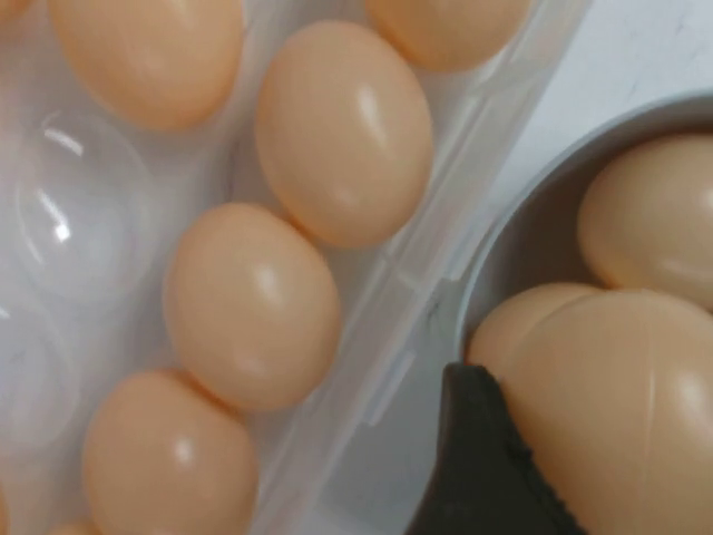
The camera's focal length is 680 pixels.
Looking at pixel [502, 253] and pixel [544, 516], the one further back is pixel [502, 253].
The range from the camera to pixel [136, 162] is 15.2 centimetres.
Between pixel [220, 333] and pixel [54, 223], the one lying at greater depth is pixel [54, 223].
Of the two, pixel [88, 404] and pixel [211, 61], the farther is pixel [88, 404].
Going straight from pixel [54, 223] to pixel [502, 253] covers 10.3 centimetres.
